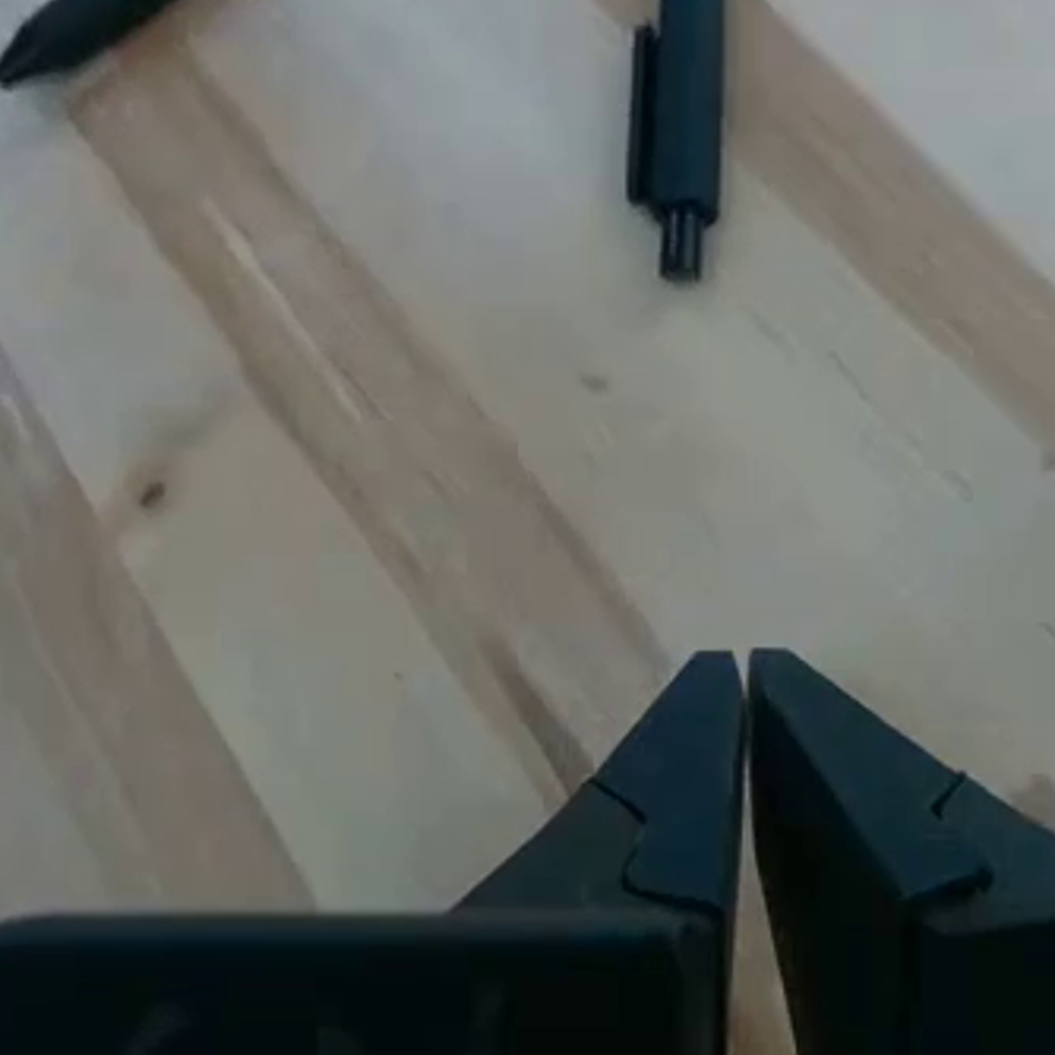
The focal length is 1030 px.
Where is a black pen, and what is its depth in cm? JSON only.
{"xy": [680, 48], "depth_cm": 15.0}
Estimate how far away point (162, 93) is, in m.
0.177
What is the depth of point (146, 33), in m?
0.181
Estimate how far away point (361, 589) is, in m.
0.150
